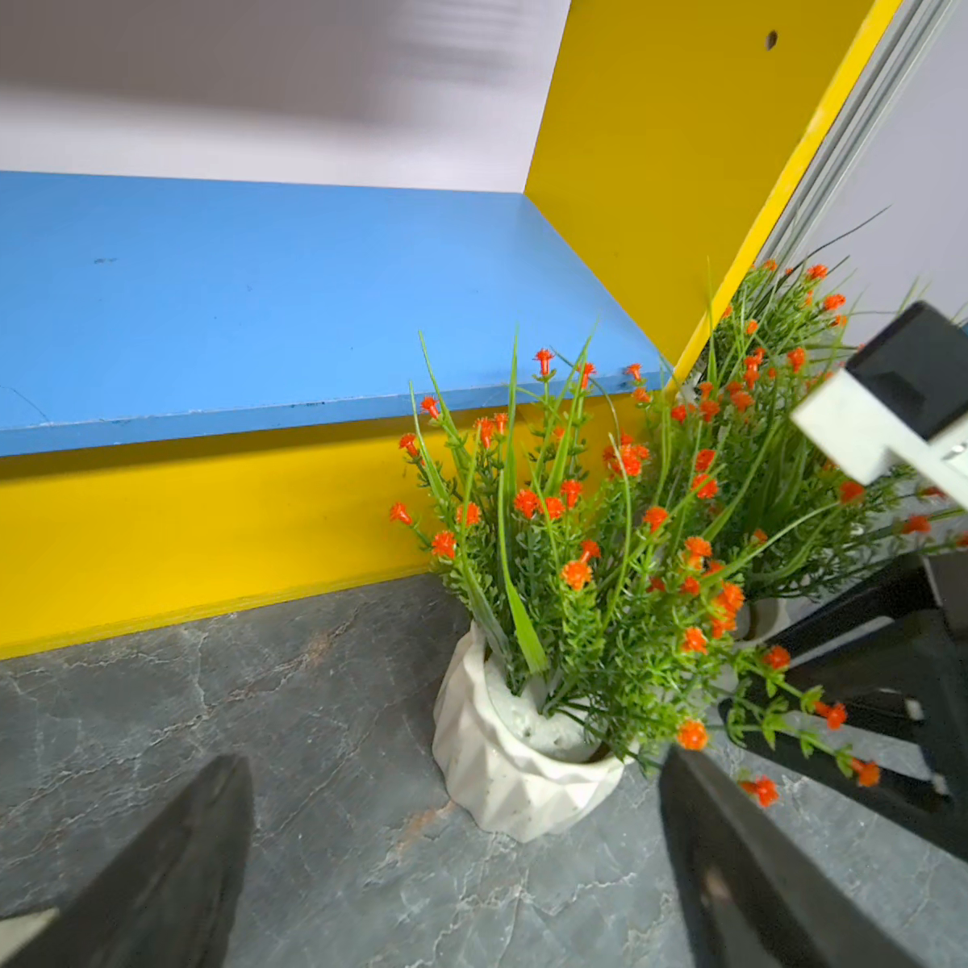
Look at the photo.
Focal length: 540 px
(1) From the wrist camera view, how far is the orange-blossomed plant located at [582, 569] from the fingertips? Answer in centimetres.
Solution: 8.4 cm
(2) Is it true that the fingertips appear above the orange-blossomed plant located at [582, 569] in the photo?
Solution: no
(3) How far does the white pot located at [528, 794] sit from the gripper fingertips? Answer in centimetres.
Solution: 14.9 cm
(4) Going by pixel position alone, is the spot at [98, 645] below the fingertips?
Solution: no
